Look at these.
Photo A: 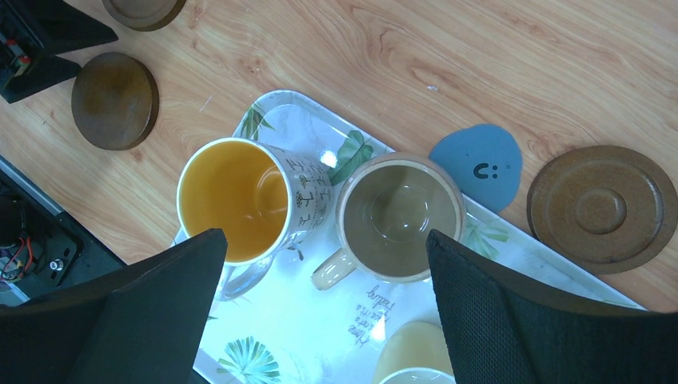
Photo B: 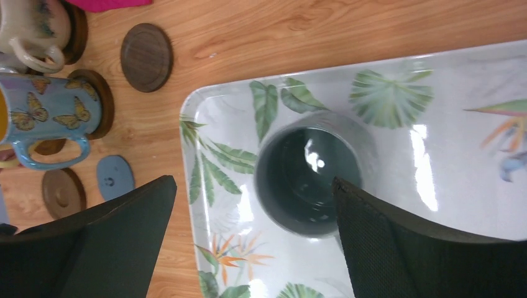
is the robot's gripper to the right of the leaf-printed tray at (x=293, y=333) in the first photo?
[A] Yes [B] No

[A]

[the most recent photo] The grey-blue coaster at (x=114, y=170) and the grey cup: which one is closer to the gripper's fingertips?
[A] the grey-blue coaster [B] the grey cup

[B]

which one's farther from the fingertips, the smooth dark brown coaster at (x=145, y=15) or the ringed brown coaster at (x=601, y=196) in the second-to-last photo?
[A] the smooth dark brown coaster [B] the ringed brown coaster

[A]

